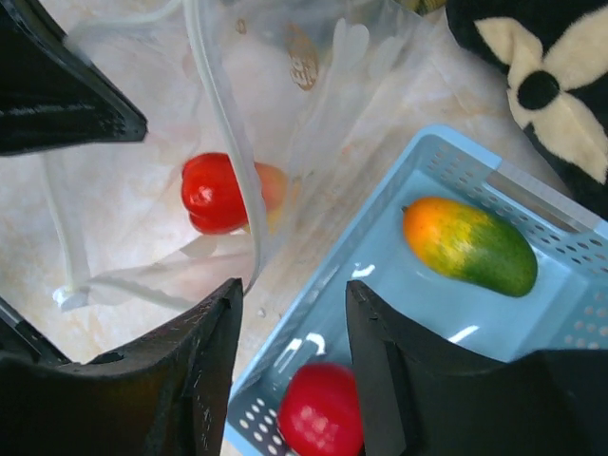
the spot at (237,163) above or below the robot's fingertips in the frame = above
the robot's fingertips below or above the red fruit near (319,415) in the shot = above
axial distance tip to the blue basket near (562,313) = 75 mm
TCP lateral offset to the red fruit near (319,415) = 16 mm right
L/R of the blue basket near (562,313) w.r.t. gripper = right
